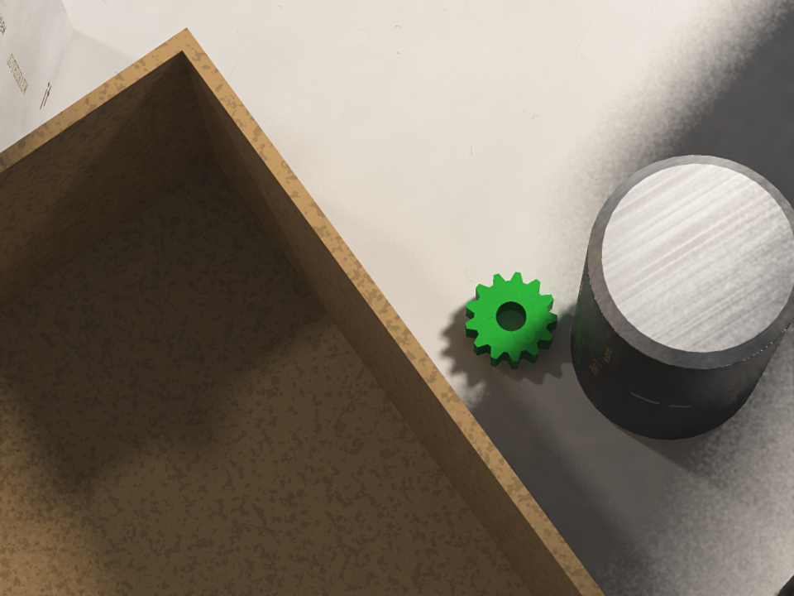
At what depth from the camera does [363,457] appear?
2.814ft

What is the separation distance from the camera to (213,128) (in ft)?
2.71

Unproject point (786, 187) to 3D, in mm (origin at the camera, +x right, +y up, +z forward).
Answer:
(136, 39, 880)

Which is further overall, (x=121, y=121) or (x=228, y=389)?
(x=228, y=389)

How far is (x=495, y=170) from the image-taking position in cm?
88.4

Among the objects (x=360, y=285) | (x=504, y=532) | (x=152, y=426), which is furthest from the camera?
(x=152, y=426)

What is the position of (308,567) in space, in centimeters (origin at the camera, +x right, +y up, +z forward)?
(-3.0, -9.1, 84.9)

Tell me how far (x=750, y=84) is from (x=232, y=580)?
251 millimetres

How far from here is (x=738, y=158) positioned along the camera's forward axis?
2.898 feet

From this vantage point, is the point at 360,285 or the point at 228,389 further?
the point at 228,389

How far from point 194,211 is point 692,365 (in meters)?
0.21

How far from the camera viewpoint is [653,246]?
0.75 m

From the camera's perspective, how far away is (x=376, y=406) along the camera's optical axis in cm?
86.2

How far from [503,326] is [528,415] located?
3.2cm

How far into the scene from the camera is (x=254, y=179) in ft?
2.67

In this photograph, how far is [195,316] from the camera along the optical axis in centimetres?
87.1

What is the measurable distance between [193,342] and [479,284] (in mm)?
100

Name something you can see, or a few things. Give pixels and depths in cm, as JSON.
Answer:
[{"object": "can", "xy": [683, 295], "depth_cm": 74.6}]
